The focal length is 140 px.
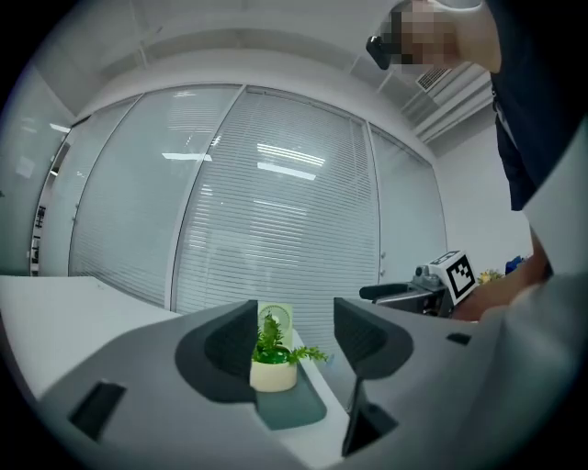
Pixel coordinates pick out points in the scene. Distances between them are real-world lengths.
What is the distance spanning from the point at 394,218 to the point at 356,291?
1.528 ft

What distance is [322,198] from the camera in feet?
2.044

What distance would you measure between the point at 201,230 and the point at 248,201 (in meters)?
0.243

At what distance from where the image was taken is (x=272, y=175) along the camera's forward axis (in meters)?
0.608

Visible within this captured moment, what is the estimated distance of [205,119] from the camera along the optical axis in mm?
592

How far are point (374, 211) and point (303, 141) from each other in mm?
535

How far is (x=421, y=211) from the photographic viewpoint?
74.6 cm

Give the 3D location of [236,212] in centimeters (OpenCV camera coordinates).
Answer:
(-24.0, -10.0, 55.9)

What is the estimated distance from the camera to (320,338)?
0.520 meters

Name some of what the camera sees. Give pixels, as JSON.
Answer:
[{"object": "pot", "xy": [273, 369]}]

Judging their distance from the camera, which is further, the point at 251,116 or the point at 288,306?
the point at 251,116

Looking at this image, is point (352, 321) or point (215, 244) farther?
point (215, 244)

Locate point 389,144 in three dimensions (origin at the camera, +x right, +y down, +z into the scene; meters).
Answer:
(0.723, -0.689, 0.802)

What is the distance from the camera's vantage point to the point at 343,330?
0.074 metres

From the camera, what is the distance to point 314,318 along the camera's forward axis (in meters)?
0.531

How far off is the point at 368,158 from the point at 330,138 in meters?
0.267

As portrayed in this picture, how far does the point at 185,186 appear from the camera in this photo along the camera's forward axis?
540mm

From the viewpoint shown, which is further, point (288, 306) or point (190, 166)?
point (190, 166)
